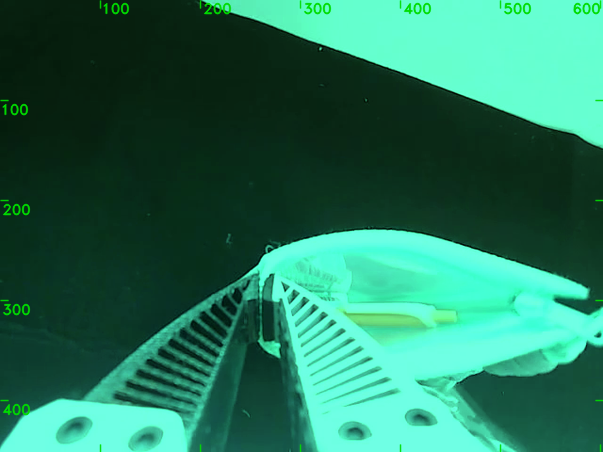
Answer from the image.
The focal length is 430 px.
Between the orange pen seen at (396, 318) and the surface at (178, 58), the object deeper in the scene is the surface at (178, 58).
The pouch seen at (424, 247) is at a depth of 7 inches.
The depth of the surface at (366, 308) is 7 inches.
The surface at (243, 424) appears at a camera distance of 10 inches.
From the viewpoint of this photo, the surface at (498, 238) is 12 inches away.
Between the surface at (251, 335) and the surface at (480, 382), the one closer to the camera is the surface at (251, 335).
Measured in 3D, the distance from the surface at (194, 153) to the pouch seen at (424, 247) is 6 inches.
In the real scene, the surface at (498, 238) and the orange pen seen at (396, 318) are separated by 7 inches, point to point.
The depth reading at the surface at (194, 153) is 11 inches.
